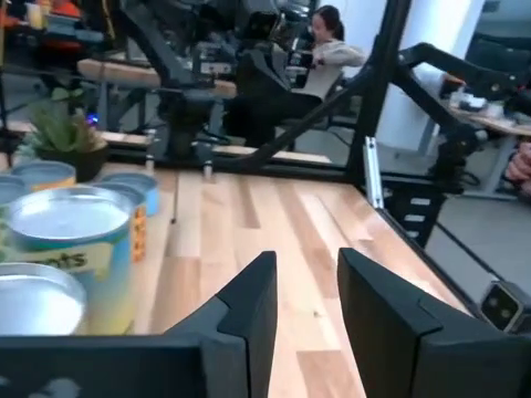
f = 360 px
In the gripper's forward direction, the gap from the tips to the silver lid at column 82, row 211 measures one hundred seven millimetres.
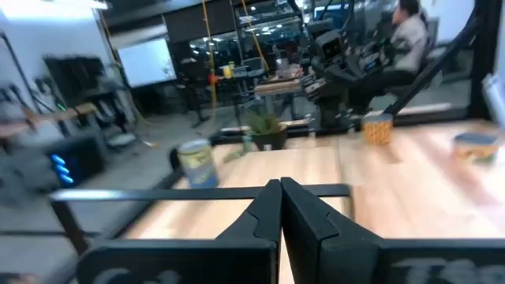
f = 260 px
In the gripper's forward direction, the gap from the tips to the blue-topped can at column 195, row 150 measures four hundred one millimetres.
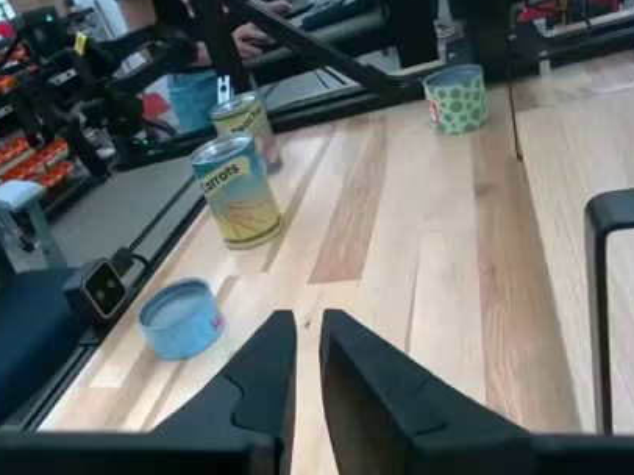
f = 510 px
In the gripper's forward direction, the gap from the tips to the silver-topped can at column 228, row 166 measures three hundred eighty millimetres.
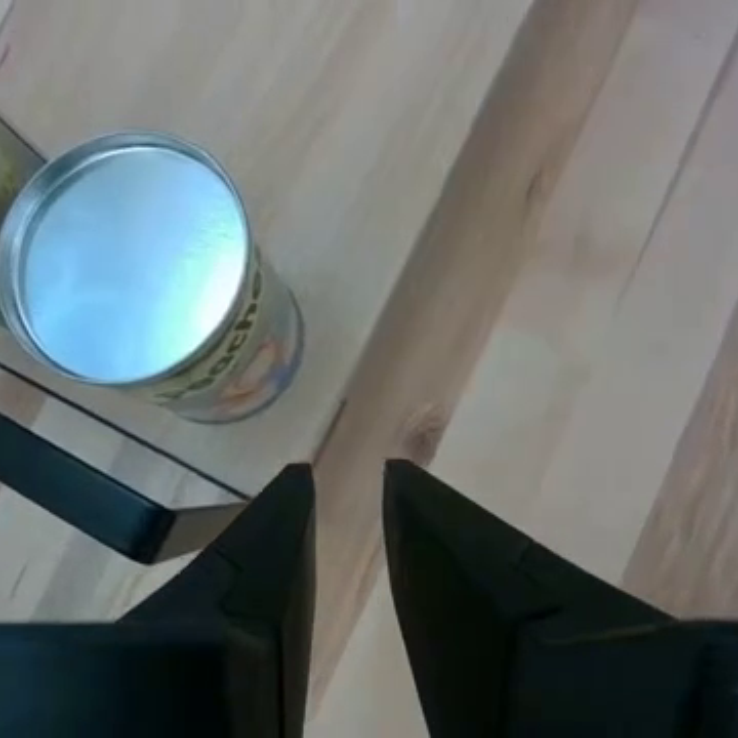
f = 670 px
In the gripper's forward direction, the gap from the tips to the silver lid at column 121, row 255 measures seventy-five millimetres.
